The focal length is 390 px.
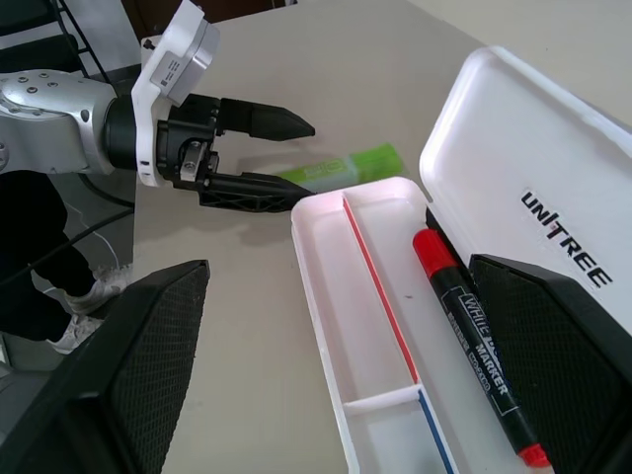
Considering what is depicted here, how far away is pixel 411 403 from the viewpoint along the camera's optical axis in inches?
7.23

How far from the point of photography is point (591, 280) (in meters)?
0.151

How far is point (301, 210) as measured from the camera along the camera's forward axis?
258mm

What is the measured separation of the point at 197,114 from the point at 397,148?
0.155 meters

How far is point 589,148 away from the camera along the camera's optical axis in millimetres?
146

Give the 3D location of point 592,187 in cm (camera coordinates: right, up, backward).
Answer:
(10.8, 1.8, -14.7)

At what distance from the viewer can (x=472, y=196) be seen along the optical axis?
0.209m

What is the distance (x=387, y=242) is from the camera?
24.6cm

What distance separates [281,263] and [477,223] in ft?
0.388

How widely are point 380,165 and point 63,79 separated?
0.218m

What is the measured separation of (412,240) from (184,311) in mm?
185

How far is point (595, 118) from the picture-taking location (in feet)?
0.466

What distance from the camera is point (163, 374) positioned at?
2.80 inches

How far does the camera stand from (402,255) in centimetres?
23.9

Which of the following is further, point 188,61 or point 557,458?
point 188,61

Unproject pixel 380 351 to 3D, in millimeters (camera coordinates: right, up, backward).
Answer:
(37, -61, -204)

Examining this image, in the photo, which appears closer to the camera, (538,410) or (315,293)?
(538,410)

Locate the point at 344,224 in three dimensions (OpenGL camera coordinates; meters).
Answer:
(0.023, 0.007, -0.263)

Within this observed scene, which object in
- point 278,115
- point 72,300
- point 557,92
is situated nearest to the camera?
point 557,92

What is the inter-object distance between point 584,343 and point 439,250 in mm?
159

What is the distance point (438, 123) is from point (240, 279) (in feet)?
0.490

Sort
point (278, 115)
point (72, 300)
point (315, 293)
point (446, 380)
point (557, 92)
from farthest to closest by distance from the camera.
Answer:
point (72, 300) → point (278, 115) → point (315, 293) → point (446, 380) → point (557, 92)
